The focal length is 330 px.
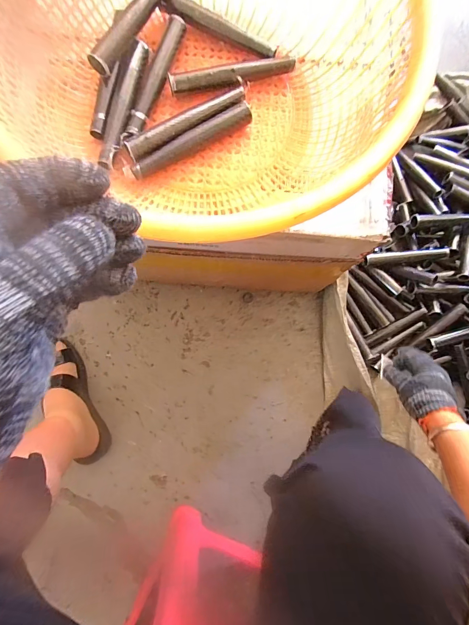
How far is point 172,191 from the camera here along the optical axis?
37.1 centimetres

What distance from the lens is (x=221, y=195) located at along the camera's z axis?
14.75 inches

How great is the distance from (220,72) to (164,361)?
18.85 inches

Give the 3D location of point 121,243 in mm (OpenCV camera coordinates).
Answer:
(-61, -37, 175)

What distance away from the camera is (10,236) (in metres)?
0.144

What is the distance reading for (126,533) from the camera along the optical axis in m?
0.613

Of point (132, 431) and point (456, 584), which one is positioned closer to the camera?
point (456, 584)

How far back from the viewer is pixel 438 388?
44.6 cm

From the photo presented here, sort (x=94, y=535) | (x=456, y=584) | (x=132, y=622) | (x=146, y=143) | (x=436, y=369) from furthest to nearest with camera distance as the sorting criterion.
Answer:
(x=94, y=535)
(x=132, y=622)
(x=436, y=369)
(x=146, y=143)
(x=456, y=584)

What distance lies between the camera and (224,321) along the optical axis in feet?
2.160

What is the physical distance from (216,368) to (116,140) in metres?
0.428

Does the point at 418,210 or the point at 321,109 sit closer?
the point at 321,109

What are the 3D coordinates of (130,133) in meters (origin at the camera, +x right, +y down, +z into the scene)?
(-0.114, -0.197, 0.358)

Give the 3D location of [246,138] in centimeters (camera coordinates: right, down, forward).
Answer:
(1.4, -20.5, 38.4)

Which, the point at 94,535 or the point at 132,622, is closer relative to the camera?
the point at 132,622

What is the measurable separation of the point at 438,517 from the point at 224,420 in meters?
0.462

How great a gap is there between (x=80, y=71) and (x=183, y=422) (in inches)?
22.00

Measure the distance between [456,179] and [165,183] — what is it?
0.574 metres

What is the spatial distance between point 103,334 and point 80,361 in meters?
0.065

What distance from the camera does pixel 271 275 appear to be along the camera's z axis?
2.121 feet

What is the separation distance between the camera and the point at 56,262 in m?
0.123

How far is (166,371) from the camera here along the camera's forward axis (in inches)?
25.44

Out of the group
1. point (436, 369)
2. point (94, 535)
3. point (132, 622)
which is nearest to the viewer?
point (436, 369)
